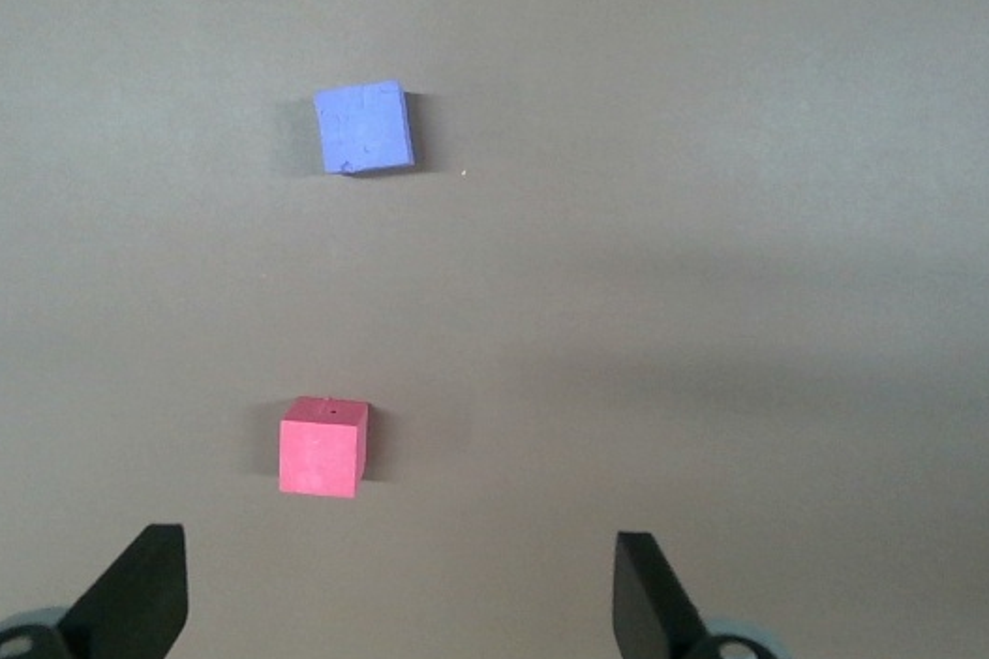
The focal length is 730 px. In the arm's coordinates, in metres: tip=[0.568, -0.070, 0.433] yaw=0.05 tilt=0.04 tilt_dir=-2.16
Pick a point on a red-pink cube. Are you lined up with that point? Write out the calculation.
Red-pink cube: pixel (321, 434)
Where the gripper would land: (446, 309)
Error right in the picture ≈ -0.097 m
Error up in the picture ≈ -0.088 m
Picture right, in the arm's axes = (cos(yaw), sin(yaw)) = (cos(0.05), sin(0.05)) = (0.999, 0.050)
Picture up, in the arm's axes = (-sin(yaw), cos(yaw)) = (-0.050, 0.999)
Move = error right × picture right + error up × picture up = -0.097 × (0.999, 0.050) + (-0.088) × (-0.050, 0.999) = (-0.093, -0.093) m
Target = tip + move = (0.568, -0.070) + (-0.093, -0.093) = (0.475, -0.163) m
Length of the move = √((-0.093)² + (-0.093)²) = 0.132 m
Lined up (within 0.02 m)? 0.132 ≥ 0.02, so no
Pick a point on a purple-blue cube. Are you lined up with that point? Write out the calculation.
Purple-blue cube: pixel (363, 119)
Where the gripper would land: (446, 309)
Error right in the picture ≈ -0.055 m
Error up in the picture ≈ 0.148 m
Picture right, in the arm's axes = (cos(yaw), sin(yaw)) = (cos(0.05), sin(0.05)) = (0.999, 0.050)
Picture up, in the arm's axes = (-sin(yaw), cos(yaw)) = (-0.050, 0.999)
Move = error right × picture right + error up × picture up = -0.055 × (0.999, 0.050) + 0.148 × (-0.050, 0.999) = (-0.062, 0.145) m
Target = tip + move = (0.568, -0.070) + (-0.062, 0.145) = (0.506, 0.075) m
Length of the move = √((-0.062)² + 0.145²) = 0.158 m
Lined up (within 0.02 m)? 0.158 ≥ 0.02, so no
